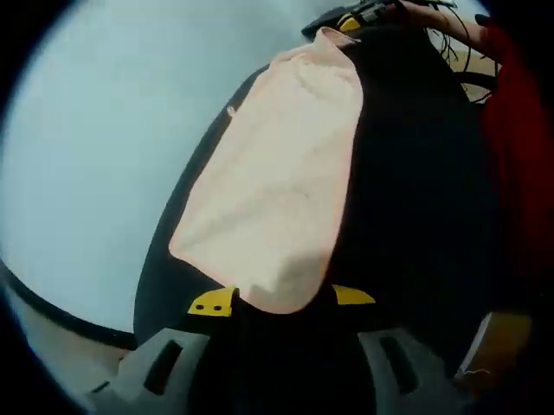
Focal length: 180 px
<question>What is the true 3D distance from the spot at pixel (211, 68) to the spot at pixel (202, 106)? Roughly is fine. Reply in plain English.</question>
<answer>The spot at pixel (202, 106) lies at a distance from the spot at pixel (211, 68) of about 0.18 meters.</answer>
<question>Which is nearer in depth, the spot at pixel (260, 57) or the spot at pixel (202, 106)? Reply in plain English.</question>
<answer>Depth-wise, of the spot at pixel (260, 57) and the spot at pixel (202, 106), the nearer is the spot at pixel (202, 106).</answer>
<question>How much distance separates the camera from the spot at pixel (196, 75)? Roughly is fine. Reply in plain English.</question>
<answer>The distance between the lens and the spot at pixel (196, 75) is 0.49 meters.</answer>
